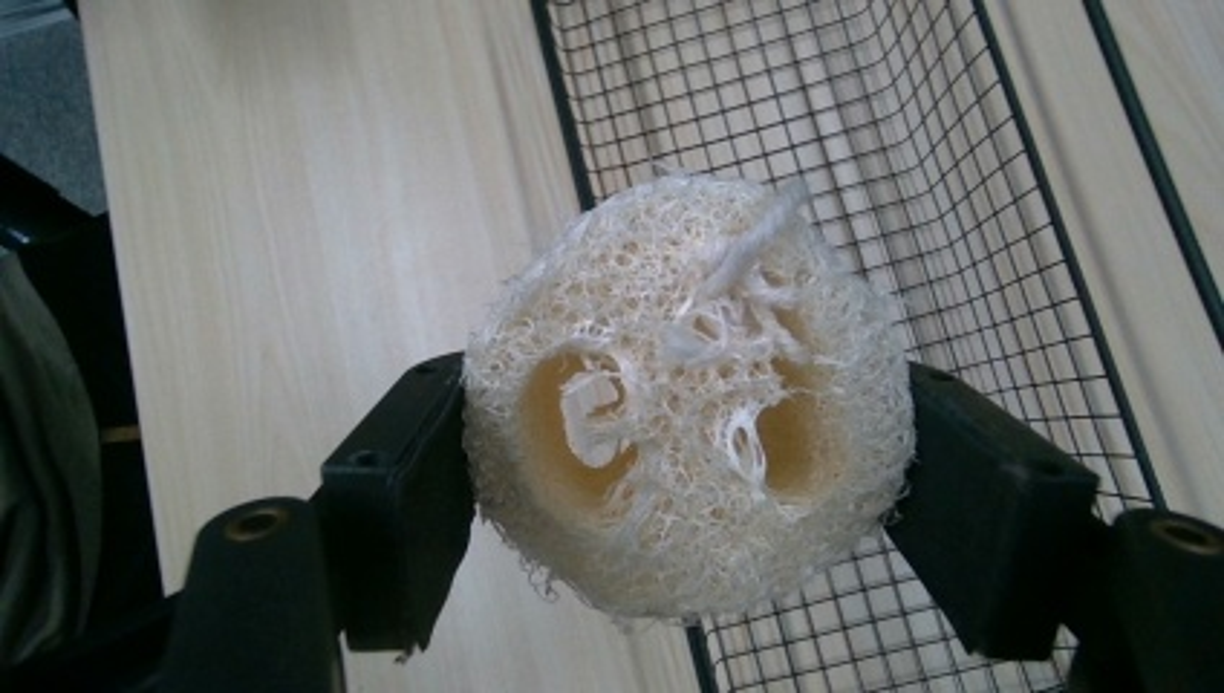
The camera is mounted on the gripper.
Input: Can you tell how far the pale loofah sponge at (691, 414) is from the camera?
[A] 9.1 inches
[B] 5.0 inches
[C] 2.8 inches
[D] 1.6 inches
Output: [C]
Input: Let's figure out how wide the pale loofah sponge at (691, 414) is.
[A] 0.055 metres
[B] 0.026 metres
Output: [A]
